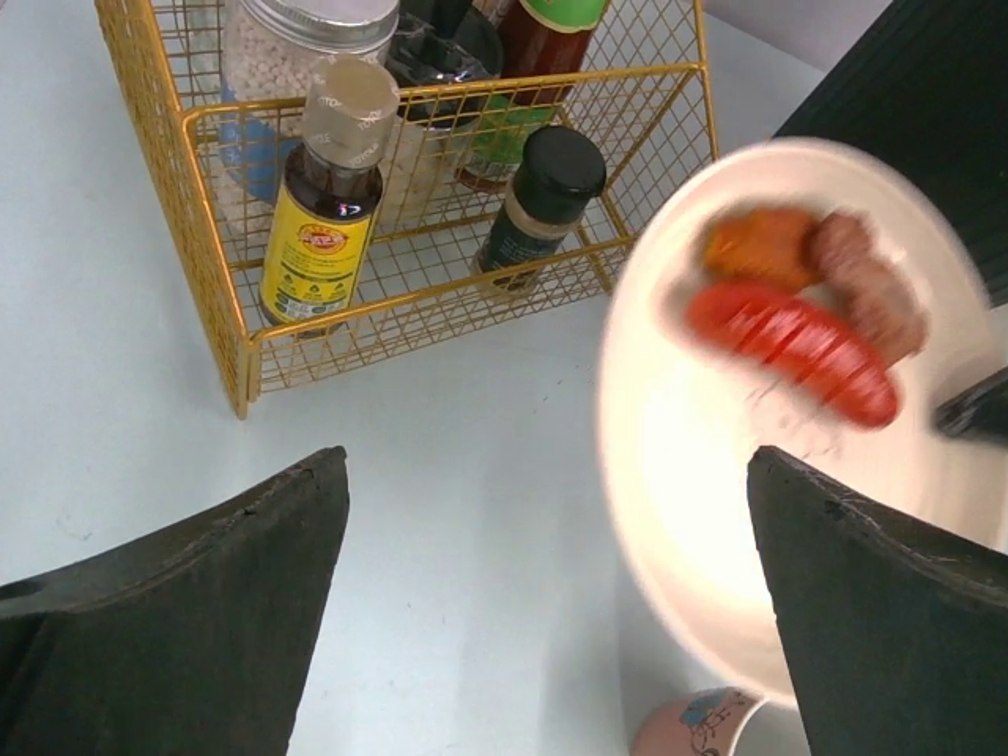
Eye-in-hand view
Question: Let me know the depth of the mug.
Options: 319 mm | 608 mm
Answer: 319 mm

Question: how wide is the red sausage @ column 752, row 318, more than 60 mm?
Options: Yes | No
Answer: No

Question: Can you estimate how wide the yellow-labelled bottle actually is?
Options: 66 mm | 20 mm | 36 mm
Answer: 36 mm

Question: What depth does the camera see the red sausage @ column 752, row 318 at?
Options: 236 mm | 157 mm | 104 mm
Answer: 236 mm

